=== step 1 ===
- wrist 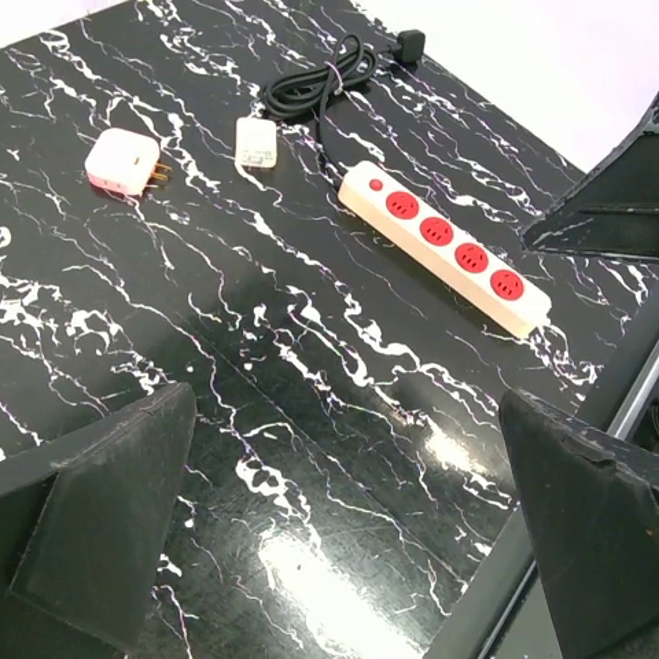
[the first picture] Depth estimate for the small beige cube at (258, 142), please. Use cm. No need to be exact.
Roughly 56 centimetres
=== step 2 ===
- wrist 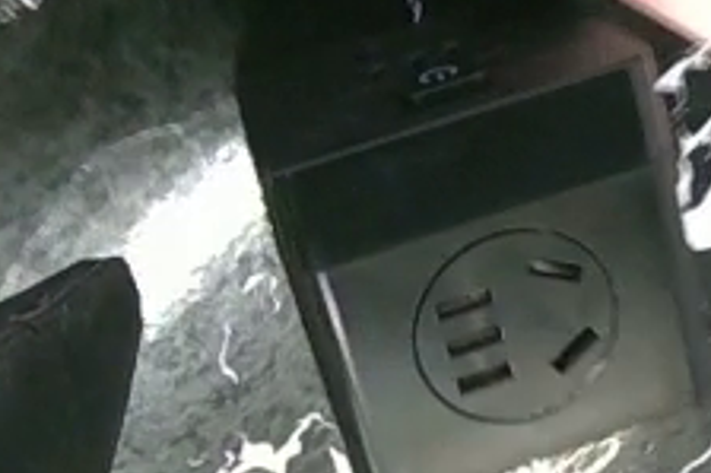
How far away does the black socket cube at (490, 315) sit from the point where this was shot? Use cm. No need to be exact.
Roughly 18 centimetres
